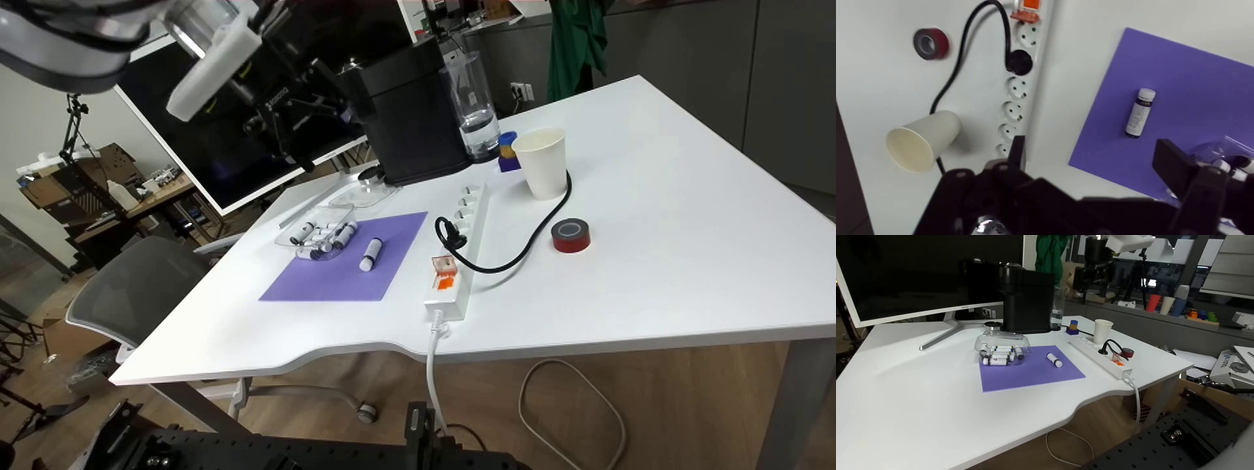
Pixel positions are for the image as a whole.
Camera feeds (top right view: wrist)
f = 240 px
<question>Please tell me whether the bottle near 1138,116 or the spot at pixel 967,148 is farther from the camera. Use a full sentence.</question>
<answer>As for the bottle near 1138,116 and the spot at pixel 967,148, the farther away is the spot at pixel 967,148.</answer>
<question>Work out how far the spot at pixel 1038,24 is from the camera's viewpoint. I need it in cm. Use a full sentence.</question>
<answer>The spot at pixel 1038,24 is at a depth of 33.5 cm.</answer>
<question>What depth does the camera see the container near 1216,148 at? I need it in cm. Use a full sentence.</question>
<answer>The depth of the container near 1216,148 is 38.0 cm.</answer>
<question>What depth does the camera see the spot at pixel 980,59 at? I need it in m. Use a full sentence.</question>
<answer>From the lens, the spot at pixel 980,59 is about 0.411 m away.</answer>
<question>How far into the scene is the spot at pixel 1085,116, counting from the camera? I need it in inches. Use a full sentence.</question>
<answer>The depth of the spot at pixel 1085,116 is 16.2 in.</answer>
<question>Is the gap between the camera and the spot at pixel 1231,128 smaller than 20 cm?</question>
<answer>nope</answer>
